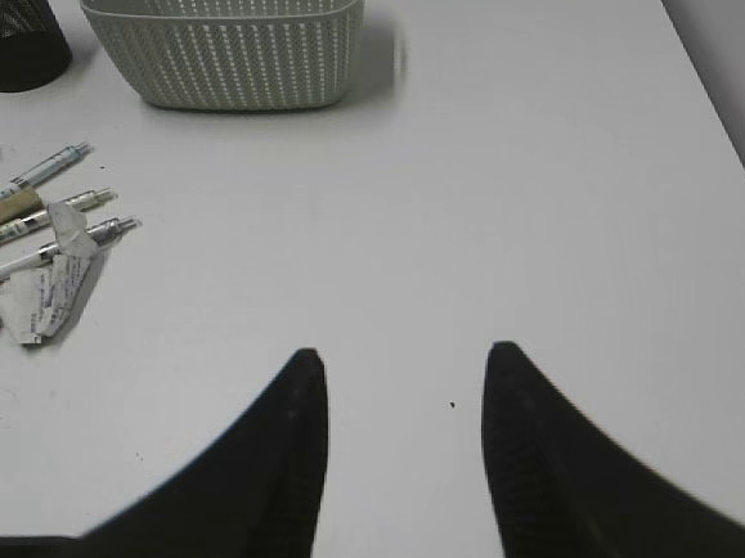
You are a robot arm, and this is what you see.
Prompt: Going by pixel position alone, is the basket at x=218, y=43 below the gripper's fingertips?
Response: No.

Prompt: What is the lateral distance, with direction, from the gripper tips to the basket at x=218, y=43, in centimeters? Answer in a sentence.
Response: For the fingers to line up with the basket at x=218, y=43, the hand should shift 12.9 centimetres to the left.

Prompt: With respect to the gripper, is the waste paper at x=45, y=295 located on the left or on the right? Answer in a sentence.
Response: With the gripper as reference, the waste paper at x=45, y=295 sits to the left.

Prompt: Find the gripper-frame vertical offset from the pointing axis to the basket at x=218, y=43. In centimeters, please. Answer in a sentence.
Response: In the eye-in-hand camera, the up/down gap between the gripper's aim and the basket at x=218, y=43 is 2.9 centimetres up.

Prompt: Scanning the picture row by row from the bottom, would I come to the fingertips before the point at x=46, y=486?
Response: No.

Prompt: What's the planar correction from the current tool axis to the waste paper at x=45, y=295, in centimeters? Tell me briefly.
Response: It's 22.2 centimetres to the left and 10.9 centimetres down.

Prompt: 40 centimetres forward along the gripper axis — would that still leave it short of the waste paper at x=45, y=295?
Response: No

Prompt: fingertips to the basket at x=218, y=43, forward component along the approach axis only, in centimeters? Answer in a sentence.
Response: For the fingertips to be even with the basket at x=218, y=43, the arm must advance 38.1 centimetres.

